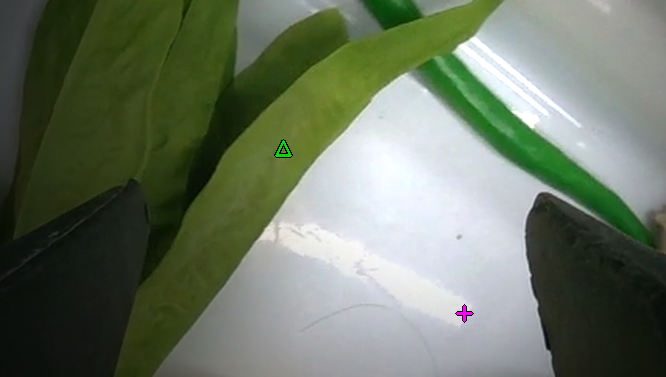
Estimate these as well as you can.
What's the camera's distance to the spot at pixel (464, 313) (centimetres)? 28.3
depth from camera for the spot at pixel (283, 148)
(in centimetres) 19.6
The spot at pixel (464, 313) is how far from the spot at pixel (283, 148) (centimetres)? 12.7
